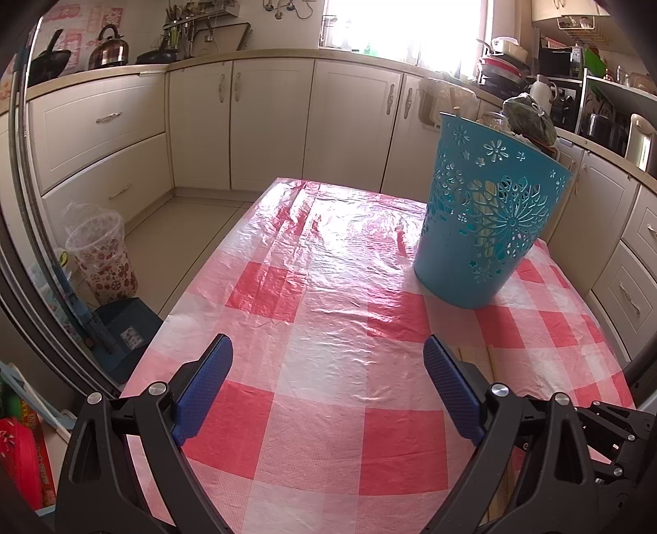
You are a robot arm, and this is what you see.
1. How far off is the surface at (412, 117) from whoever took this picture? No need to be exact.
0.89m
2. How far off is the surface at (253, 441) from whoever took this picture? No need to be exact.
0.11m
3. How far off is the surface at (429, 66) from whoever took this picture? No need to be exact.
1.12m
